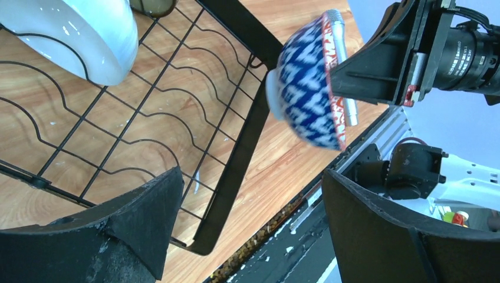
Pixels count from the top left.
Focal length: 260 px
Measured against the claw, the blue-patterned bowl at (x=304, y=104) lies right.
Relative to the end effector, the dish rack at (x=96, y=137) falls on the left.
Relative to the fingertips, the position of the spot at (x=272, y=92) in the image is higher.
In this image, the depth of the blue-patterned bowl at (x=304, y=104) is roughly 188 mm.
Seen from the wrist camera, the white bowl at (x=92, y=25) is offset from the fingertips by 109 mm left.
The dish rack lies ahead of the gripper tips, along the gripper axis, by 92 mm.
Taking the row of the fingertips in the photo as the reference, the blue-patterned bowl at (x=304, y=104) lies above it.
